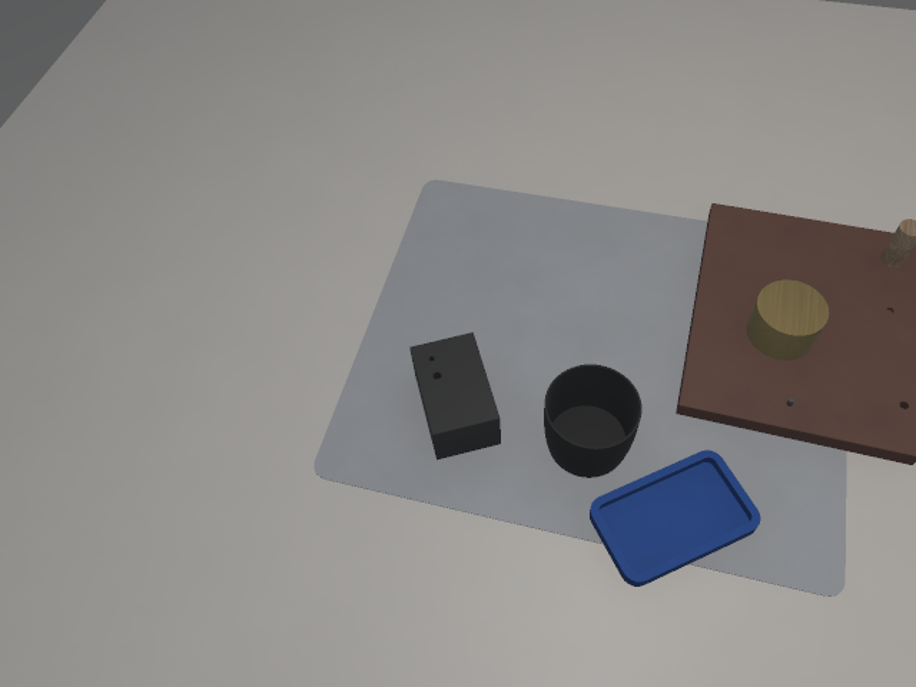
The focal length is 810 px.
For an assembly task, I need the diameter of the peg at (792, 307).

0.052 m.

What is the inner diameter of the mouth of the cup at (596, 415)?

0.065 m.

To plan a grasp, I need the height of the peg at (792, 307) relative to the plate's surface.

0.034 m.

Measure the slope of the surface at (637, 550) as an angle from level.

0 degrees.

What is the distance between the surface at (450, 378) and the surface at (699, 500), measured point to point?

0.201 m.

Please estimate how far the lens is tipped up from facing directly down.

34 degrees.

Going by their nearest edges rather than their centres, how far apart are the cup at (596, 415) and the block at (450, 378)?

0.032 m.

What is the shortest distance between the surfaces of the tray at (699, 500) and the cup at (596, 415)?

0.015 m.

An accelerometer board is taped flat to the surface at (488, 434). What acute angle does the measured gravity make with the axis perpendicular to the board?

90 degrees.

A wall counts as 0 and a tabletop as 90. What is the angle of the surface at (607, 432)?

90 degrees.

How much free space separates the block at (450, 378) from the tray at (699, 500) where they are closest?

0.083 m.

